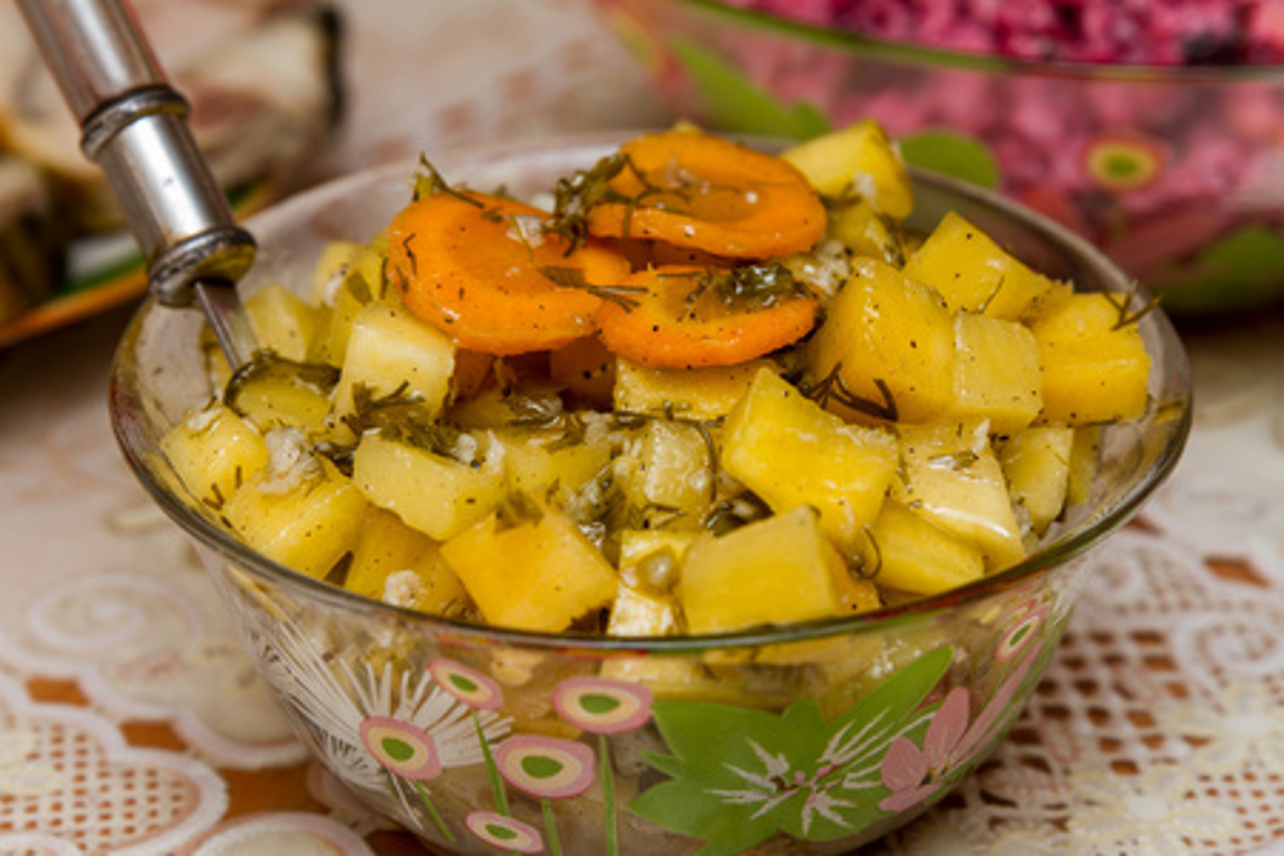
need distance the diced potato cube at (808, 457) to the spot at pixel (186, 375)
Answer in millimeters. approximately 110 mm
What's the range from the camera to the diced potato cube at (808, 457), in millimeters? approximately 285 mm
How far is the sliced carrot round at (495, 272) to the spot at pixel (1108, 629), in millimeters? approximately 130 mm
Please compute the straight-line distance between the spot at pixel (1005, 403) and the spot at pixel (543, 683). Answer in millimeters. approximately 76 mm
